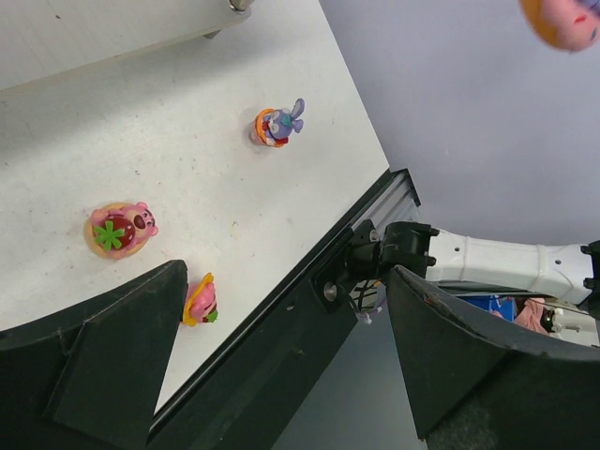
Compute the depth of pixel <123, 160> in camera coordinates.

About 381 mm

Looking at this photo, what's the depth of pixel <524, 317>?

About 1316 mm

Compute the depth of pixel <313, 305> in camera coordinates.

About 554 mm

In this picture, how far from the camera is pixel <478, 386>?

About 74 mm

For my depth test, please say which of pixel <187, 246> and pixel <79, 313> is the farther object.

Pixel <187, 246>

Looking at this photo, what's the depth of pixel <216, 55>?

About 489 mm

